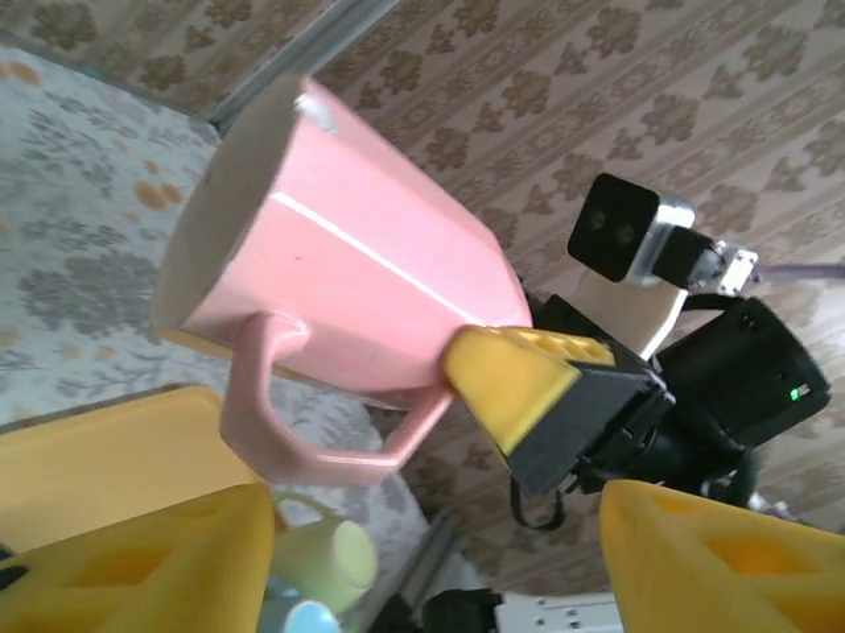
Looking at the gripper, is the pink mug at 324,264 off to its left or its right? left
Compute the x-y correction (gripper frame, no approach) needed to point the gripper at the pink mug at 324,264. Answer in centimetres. left: 2.7 cm, up: 2.9 cm
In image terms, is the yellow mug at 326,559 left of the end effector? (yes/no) yes
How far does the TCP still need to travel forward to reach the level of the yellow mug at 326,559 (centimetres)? 20.1 cm
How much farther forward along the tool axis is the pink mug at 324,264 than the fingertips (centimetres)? 4.8 cm
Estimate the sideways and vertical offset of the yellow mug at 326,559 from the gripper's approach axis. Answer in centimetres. left: 7.9 cm, down: 26.5 cm
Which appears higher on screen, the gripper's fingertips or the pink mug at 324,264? the pink mug at 324,264
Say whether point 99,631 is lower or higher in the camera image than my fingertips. lower
